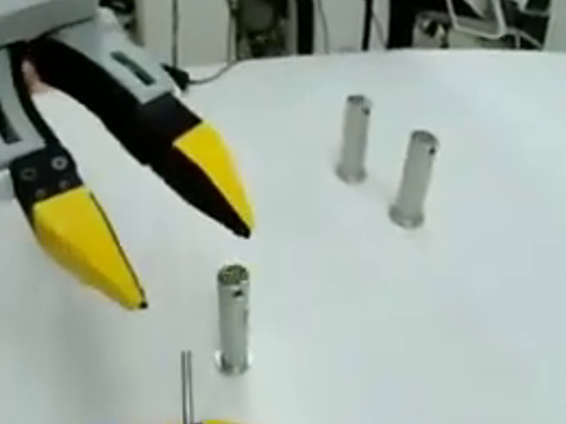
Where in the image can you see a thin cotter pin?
(188,385)

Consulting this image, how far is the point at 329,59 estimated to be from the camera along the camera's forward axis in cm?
58.3

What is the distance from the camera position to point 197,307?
0.816 feet

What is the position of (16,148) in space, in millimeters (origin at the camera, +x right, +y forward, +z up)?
(-94, 144, 24)

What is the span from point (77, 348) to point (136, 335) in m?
0.033

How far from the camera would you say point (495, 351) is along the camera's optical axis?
0.232 meters

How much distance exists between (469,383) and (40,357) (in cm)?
22.6

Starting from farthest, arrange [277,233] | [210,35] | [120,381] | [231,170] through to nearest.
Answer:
[210,35], [277,233], [120,381], [231,170]

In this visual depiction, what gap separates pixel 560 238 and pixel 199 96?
14.84 inches

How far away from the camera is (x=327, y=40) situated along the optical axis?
204.0 centimetres

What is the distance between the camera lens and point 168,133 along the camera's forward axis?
176mm

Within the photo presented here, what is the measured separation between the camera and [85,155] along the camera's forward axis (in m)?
0.377

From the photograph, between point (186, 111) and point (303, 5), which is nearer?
point (186, 111)

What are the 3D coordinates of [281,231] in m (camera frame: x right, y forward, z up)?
(-0.001, 0.304, -0.013)

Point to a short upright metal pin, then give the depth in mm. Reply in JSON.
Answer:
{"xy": [231, 320], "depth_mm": 191}

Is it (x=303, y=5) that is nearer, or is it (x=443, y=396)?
(x=443, y=396)

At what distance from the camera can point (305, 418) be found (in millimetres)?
199

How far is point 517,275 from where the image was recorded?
11.05 inches
